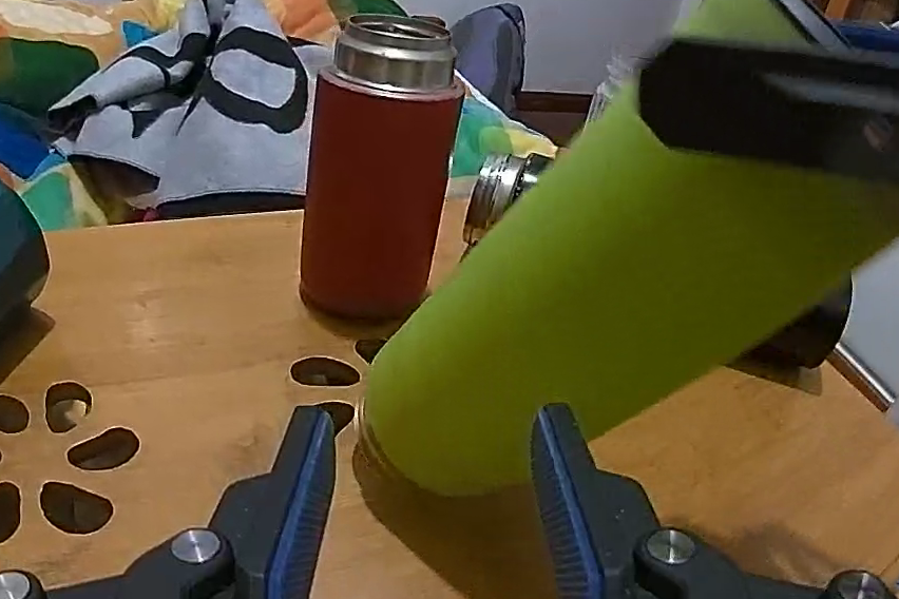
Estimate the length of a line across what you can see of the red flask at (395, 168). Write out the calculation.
Actual span ~ 5.7 cm
Endpoints: (309, 160), (447, 174)
Span in pixels = sqrt((447 - 309)**2 + (174 - 160)**2) = 139 px
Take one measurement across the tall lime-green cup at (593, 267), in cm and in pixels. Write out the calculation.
Actual span ~ 5.6 cm
Endpoints: (532, 191), (685, 383)
Span in pixels = sqrt((685 - 532)**2 + (383 - 191)**2) = 246 px
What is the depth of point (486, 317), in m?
0.16
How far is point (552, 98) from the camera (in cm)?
238.9
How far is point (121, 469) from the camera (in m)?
0.20
